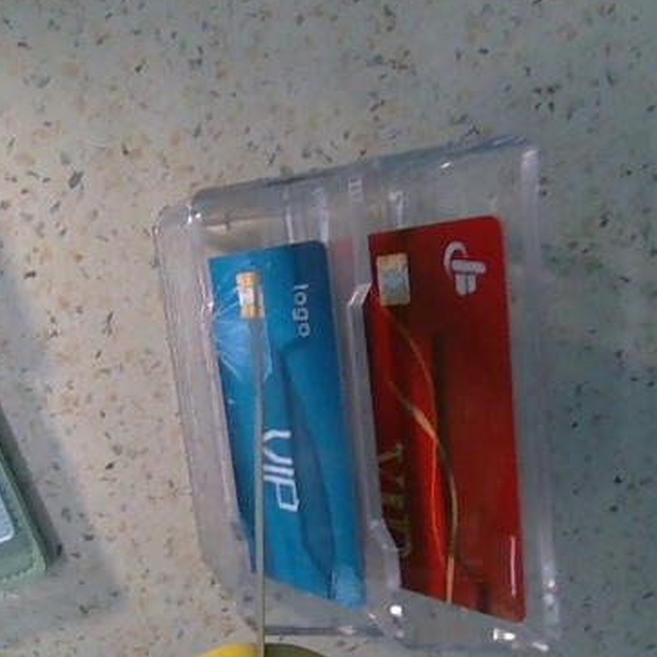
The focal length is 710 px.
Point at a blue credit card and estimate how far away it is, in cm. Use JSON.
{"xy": [309, 518], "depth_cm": 17.1}
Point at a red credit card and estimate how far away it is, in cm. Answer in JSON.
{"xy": [438, 300], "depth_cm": 14.2}
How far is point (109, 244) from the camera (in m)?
0.198
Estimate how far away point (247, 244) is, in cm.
18.3
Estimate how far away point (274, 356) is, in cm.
16.6
